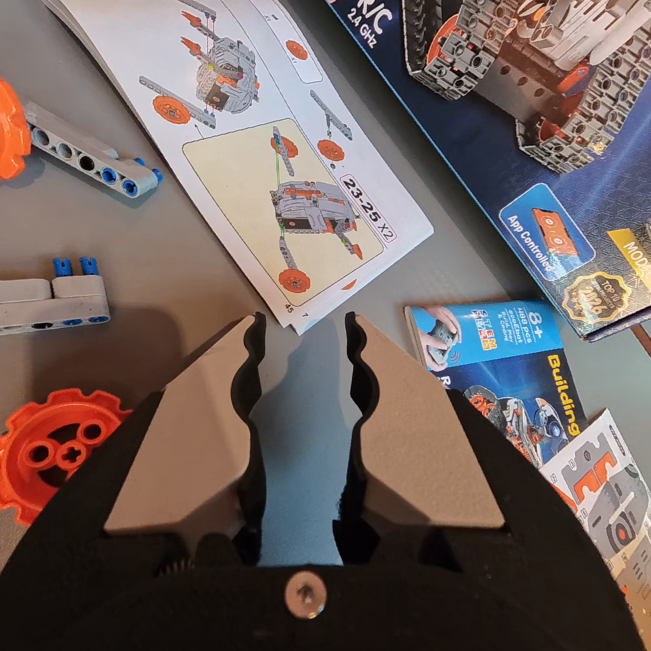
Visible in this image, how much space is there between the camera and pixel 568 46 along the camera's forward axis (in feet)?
0.603

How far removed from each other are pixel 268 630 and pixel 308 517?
0.099 metres

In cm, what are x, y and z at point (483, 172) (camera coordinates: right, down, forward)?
(9.1, -8.7, 21.6)

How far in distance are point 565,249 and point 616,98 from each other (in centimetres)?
7.1

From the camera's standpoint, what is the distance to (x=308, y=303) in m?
0.168

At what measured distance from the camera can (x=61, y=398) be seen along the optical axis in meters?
0.106

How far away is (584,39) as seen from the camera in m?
0.181

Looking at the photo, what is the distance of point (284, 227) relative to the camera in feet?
0.582

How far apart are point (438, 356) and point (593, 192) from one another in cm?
11.8

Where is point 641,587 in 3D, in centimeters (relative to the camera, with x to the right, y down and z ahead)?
(18.4, 15.3, 20.5)

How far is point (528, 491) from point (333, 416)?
9.6 centimetres

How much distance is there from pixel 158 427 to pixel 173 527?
2.7 cm

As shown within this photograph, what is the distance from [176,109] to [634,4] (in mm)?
207

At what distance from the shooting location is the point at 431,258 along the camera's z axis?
222 millimetres

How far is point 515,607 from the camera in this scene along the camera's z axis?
0.048m

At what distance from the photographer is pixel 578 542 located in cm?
6.0

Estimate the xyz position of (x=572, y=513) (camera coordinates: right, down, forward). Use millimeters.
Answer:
(45, 34, 64)

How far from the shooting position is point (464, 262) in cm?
23.6
